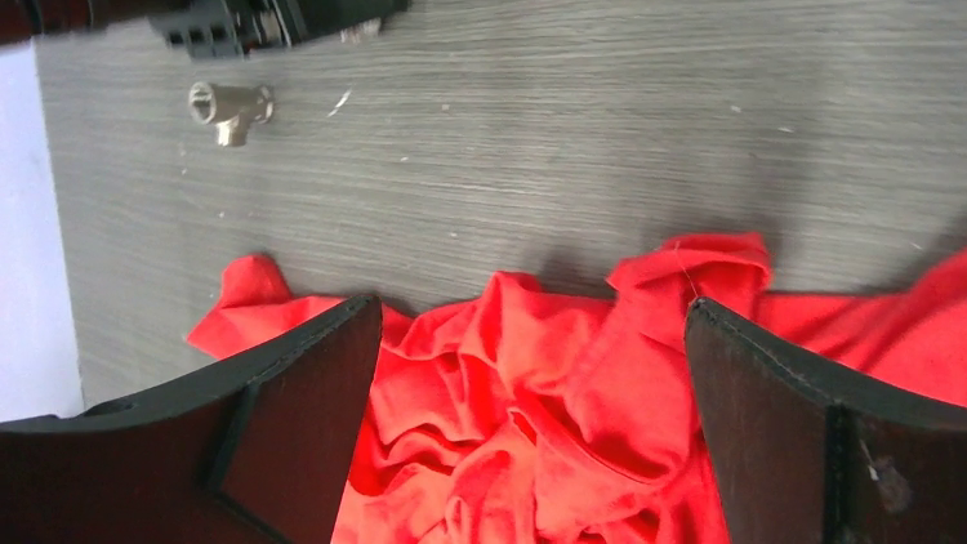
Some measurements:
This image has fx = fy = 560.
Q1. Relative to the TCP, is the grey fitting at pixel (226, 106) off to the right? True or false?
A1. false

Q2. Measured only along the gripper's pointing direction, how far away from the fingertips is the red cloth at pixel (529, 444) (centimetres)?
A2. Around 1.8 centimetres forward.

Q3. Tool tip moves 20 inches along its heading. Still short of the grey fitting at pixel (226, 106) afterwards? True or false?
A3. false

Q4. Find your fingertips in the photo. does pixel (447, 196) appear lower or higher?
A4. In the photo, pixel (447, 196) appears higher than the fingertips.

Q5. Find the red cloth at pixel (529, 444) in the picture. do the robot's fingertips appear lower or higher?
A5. In the picture, the robot's fingertips appear higher than the red cloth at pixel (529, 444).

